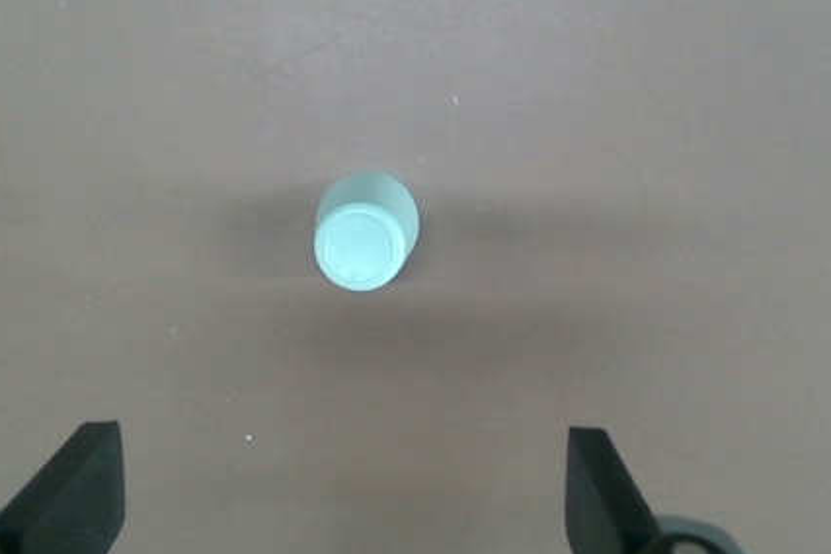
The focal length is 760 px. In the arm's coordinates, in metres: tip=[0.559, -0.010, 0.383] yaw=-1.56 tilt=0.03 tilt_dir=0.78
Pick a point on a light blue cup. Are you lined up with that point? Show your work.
Light blue cup: pixel (369, 215)
Going straight down, the gripper lands at: (391, 221)
Gap right in the image ≈ -0.014 m
Gap up in the image ≈ 0.005 m
Image right, in the arm's axes = (cos(yaw), sin(yaw)) = (cos(-1.56), sin(-1.56)) = (0.011, -1.000)
Image up, in the arm's axes = (-sin(yaw), cos(yaw)) = (1.000, 0.011)
Move = gap right × image right + gap up × image up = -0.014 × (0.011, -1.000) + 0.005 × (1.000, 0.011) = (0.005, 0.014) m
Goal = tip + move = (0.559, -0.010) + (0.005, 0.014) = (0.564, 0.004) m
Length of the move = √(0.005² + 0.014²) = 0.015 m
Lined up (within 0.02 m)? 0.015 < 0.02, so yes
